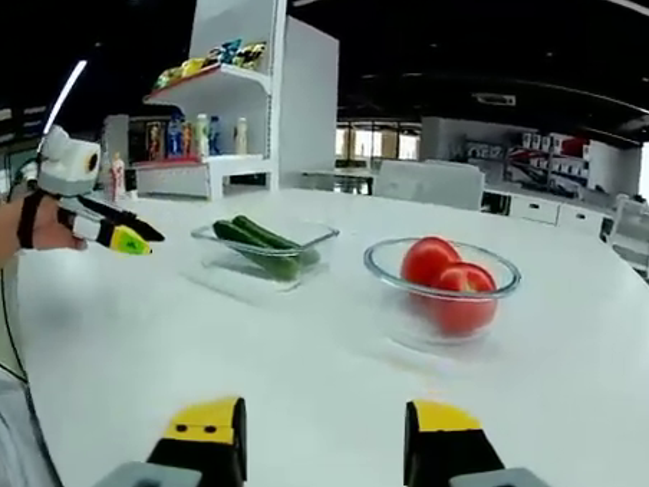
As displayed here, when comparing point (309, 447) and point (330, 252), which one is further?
point (330, 252)

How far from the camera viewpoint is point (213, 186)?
1.058 metres

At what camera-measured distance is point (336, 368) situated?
0.232 meters

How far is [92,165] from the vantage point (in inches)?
11.07

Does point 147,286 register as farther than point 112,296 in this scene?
Yes

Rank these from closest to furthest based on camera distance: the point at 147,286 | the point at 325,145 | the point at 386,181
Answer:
the point at 147,286
the point at 386,181
the point at 325,145

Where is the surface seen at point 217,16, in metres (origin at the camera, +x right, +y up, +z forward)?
(-0.600, 1.273, 1.251)

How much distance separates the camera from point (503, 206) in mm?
2040

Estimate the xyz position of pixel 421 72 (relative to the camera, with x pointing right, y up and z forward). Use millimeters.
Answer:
(1558, 2805, 4170)

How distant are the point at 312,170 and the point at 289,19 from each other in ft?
5.685

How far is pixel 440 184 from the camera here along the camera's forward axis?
1137 mm

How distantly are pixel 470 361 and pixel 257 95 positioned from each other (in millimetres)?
1320

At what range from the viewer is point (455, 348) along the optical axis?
251 millimetres

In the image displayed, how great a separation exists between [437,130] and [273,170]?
5.464m

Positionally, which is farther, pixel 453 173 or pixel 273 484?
pixel 453 173

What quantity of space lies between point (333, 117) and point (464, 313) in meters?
3.586

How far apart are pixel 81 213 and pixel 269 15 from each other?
1341mm

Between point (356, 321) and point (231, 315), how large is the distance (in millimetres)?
134

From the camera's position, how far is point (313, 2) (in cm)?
258.1

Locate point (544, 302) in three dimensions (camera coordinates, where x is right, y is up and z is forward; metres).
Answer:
(0.302, -0.078, 0.327)

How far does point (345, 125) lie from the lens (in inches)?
227.37

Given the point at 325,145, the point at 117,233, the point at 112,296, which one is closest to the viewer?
the point at 117,233

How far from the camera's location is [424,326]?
11.47 inches
